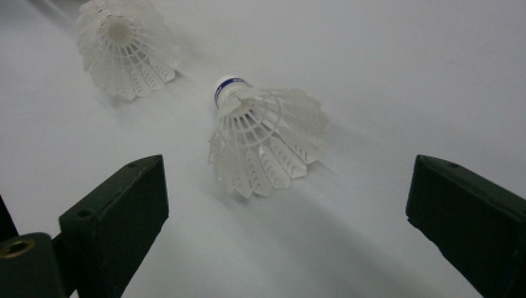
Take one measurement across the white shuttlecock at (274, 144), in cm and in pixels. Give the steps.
Actual size ~ 6.7 cm
Endpoints: (215, 131), (319, 154)
Size in pixels = sqrt((319 - 215)**2 + (154 - 131)**2) = 107 px
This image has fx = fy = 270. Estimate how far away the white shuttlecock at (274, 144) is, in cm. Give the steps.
Depth = focal length * actual size / size in pixels = 270 * 6.7 / 107 = 16.9 cm
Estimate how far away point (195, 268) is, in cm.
13.7
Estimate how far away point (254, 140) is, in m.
0.172
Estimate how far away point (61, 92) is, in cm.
21.9
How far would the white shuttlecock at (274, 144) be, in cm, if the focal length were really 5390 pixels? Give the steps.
Depth = focal length * actual size / size in pixels = 5390 * 6.7 / 107 = 337.5 cm
